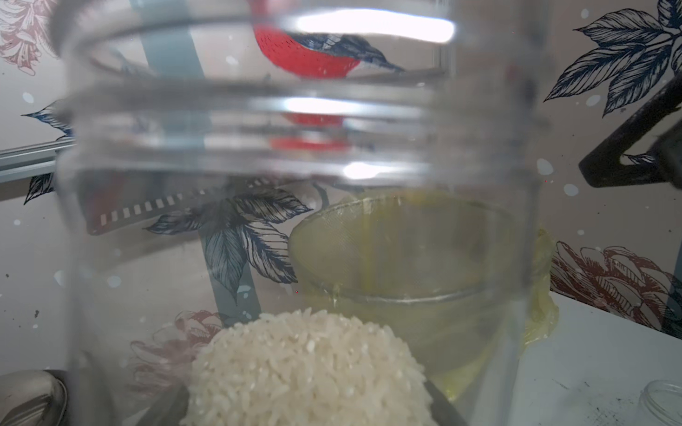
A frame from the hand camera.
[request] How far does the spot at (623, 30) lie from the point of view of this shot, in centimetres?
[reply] 55.7 cm
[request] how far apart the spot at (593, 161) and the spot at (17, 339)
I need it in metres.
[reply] 0.687 m
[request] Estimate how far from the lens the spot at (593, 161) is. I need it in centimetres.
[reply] 18.7 cm
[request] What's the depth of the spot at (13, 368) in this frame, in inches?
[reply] 16.0 in
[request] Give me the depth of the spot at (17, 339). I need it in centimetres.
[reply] 40.6 cm
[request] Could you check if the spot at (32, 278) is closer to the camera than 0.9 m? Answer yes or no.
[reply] Yes
